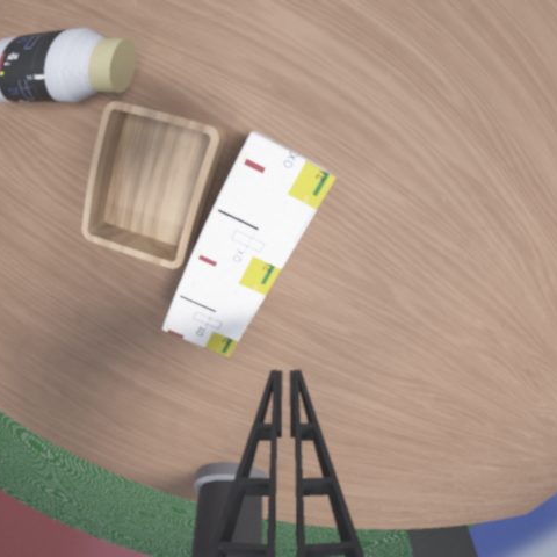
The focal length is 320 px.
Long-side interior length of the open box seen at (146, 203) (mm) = 72
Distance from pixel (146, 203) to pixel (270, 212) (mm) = 84
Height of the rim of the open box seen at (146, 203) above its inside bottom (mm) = 22
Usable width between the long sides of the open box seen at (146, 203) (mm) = 57
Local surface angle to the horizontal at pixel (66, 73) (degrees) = 32
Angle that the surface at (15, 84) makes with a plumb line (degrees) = 59
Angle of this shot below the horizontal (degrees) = 63
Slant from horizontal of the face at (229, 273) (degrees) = 0
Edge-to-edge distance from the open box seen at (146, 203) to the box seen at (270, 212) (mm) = 4
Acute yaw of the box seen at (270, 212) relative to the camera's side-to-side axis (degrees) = 62
